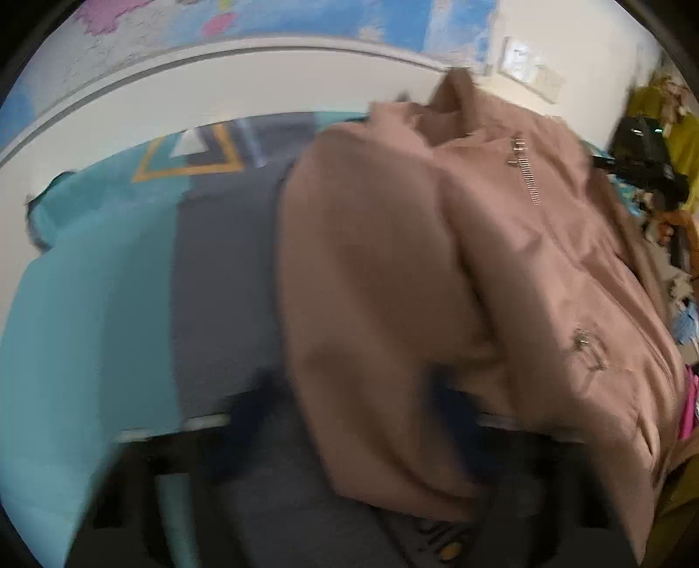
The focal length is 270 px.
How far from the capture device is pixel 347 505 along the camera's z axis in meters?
0.099

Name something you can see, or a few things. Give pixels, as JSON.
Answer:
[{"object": "dusty-pink zip jacket", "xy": [437, 271]}, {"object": "white rail", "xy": [219, 83]}]

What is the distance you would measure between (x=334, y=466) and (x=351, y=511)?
0.099 ft

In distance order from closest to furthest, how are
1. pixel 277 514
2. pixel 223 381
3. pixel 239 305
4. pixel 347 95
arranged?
1. pixel 277 514
2. pixel 223 381
3. pixel 239 305
4. pixel 347 95

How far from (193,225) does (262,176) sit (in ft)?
0.320

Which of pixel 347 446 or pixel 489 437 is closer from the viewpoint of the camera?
pixel 489 437

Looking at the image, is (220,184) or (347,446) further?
(220,184)

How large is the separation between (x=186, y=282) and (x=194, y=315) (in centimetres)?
3.1

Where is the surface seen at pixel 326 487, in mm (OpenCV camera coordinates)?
(-11, 86, 103)

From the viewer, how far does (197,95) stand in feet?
0.728

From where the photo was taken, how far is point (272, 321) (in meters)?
0.151

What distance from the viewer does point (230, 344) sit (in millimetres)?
138

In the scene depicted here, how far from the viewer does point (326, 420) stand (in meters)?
0.105

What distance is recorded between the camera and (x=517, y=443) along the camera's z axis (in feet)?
0.191

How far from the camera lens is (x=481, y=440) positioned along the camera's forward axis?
2.61 inches

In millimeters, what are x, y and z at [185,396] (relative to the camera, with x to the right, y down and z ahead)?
(-86, 50, 115)

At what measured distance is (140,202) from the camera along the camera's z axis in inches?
8.60

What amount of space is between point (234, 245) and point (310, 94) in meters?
0.257
